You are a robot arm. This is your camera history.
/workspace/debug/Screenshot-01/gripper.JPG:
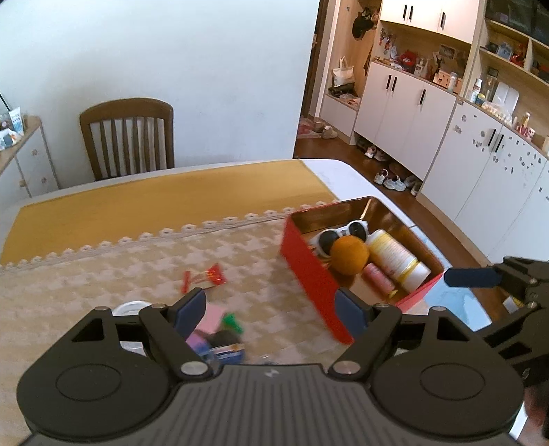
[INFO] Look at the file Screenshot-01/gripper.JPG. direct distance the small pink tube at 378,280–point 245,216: 23 cm
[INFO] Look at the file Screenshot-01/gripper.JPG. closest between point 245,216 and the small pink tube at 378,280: the small pink tube at 378,280
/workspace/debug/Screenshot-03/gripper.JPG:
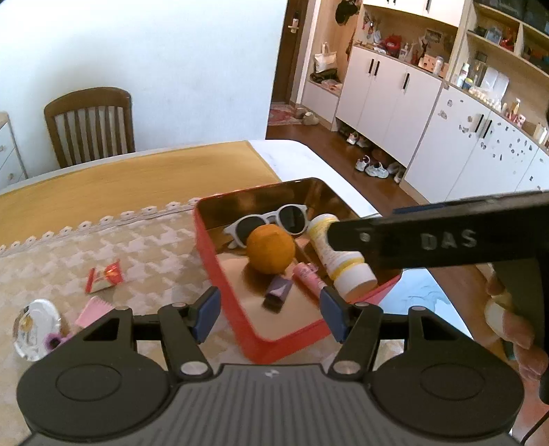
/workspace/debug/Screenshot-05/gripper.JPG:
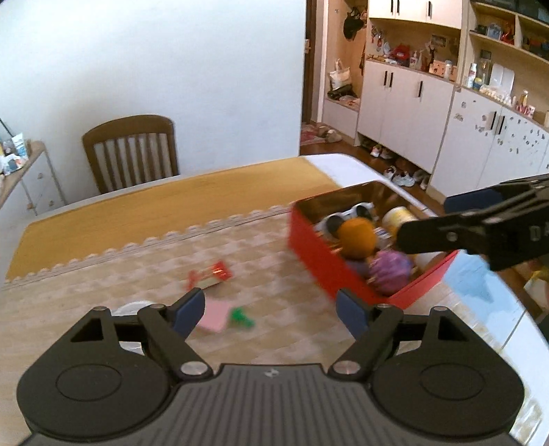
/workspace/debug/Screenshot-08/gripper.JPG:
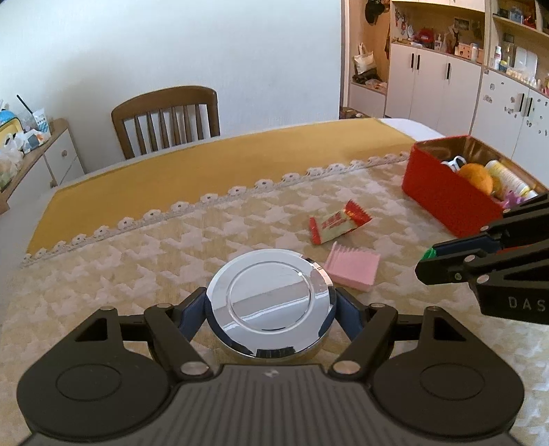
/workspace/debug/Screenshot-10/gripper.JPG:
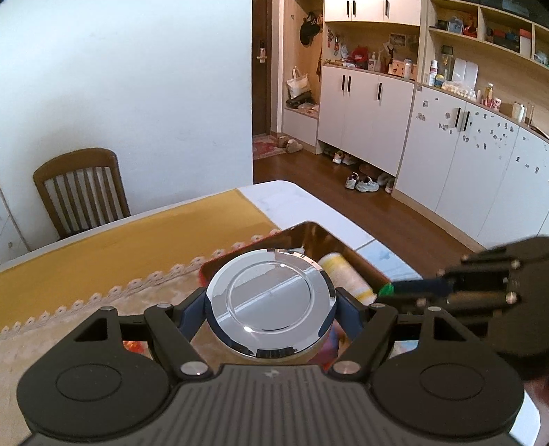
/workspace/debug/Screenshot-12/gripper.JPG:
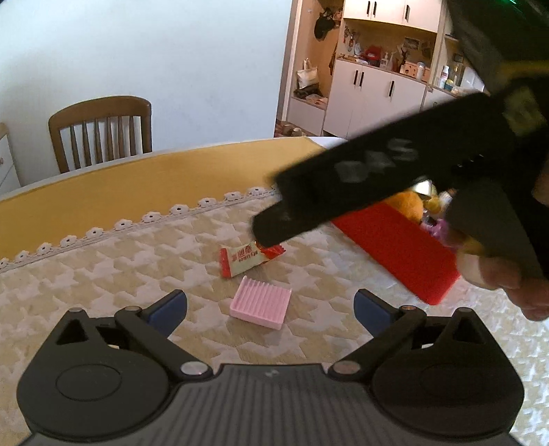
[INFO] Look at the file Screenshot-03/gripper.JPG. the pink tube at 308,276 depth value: 28 cm
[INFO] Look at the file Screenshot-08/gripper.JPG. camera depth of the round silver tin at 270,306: 13 cm
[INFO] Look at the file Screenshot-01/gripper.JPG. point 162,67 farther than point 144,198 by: 43 cm
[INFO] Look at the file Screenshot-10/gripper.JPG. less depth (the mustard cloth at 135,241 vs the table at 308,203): the mustard cloth
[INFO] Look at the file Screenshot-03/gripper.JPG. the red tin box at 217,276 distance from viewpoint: 24 cm
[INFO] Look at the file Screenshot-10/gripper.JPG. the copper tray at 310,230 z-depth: 37 cm
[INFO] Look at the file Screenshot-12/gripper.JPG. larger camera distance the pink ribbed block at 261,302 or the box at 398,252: the box
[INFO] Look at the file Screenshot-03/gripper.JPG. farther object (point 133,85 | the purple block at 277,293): point 133,85
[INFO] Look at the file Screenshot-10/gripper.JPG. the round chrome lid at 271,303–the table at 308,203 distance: 41 cm
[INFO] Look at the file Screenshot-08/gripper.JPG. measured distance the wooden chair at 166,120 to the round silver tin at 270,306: 102 cm
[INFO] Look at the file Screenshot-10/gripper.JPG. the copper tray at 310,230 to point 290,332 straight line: 26 cm
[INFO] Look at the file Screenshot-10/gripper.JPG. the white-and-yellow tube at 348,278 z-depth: 30 cm
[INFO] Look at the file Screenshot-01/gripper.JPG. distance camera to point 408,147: 195 cm
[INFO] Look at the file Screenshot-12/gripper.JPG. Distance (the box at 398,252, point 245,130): 114 cm
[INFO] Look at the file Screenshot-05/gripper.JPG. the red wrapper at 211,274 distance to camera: 30 cm
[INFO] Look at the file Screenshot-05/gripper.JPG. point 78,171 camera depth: 92 cm
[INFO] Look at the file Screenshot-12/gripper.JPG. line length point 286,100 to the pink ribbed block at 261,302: 308 cm
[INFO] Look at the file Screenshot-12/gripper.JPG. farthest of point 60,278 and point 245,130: point 245,130
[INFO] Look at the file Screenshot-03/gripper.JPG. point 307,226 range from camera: 35 cm
